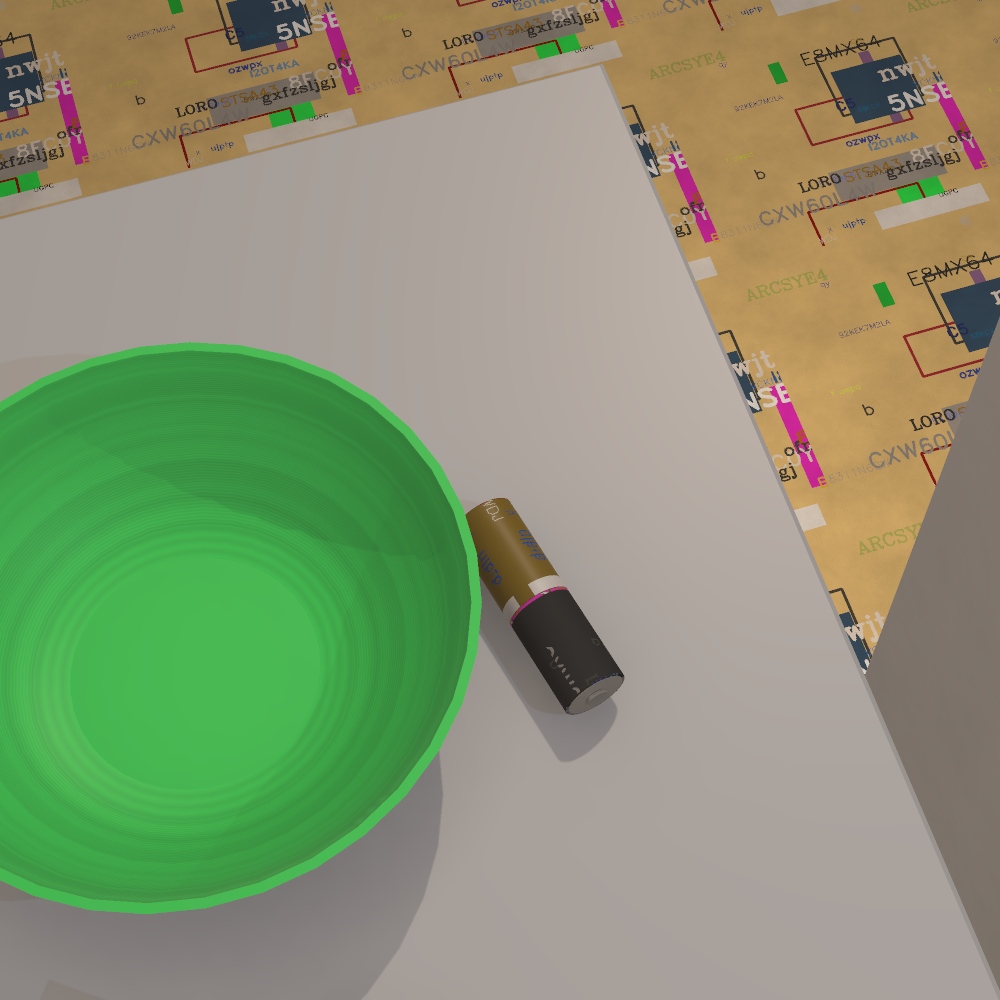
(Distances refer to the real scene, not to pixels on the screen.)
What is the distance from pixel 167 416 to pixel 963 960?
0.959ft

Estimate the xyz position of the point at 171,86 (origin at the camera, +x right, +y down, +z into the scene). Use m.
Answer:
(-0.315, -0.396, 1.887)

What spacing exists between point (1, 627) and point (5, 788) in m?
0.055

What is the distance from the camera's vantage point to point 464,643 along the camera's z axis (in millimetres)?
565

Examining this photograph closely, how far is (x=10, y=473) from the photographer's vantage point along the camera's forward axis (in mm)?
611

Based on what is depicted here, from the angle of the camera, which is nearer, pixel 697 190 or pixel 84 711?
pixel 84 711

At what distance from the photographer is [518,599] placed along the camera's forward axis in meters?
0.604

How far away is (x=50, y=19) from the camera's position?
1928 mm

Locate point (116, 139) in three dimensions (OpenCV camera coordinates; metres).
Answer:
(-0.362, -0.340, 1.858)

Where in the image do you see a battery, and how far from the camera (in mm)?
[541,609], 600 mm

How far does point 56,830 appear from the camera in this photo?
1.879ft

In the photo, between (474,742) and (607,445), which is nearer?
(474,742)

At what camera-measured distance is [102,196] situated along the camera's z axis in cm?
70.1

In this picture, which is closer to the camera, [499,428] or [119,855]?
[119,855]

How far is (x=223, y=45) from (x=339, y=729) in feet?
4.667

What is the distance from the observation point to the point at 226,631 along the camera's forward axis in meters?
0.617

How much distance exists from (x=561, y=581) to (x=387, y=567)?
0.177ft

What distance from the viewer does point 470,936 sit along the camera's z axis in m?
0.575
